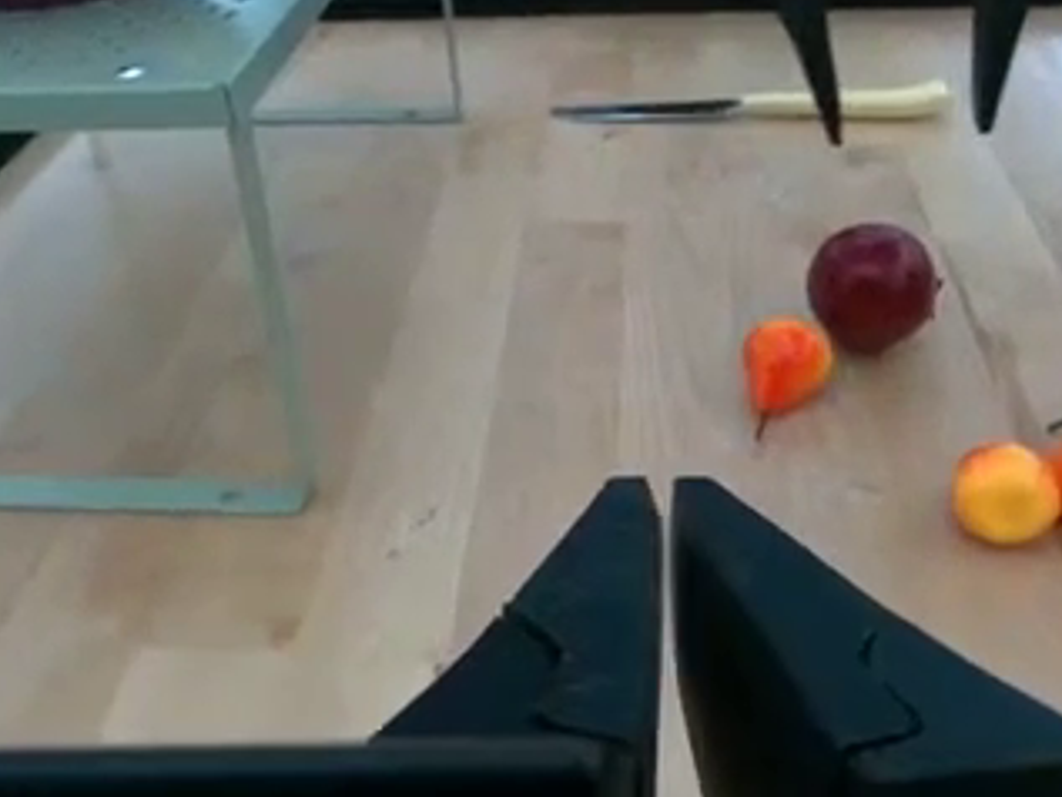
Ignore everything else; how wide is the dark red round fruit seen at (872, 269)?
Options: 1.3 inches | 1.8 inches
1.8 inches
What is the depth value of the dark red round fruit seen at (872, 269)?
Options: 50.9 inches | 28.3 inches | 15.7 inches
15.7 inches
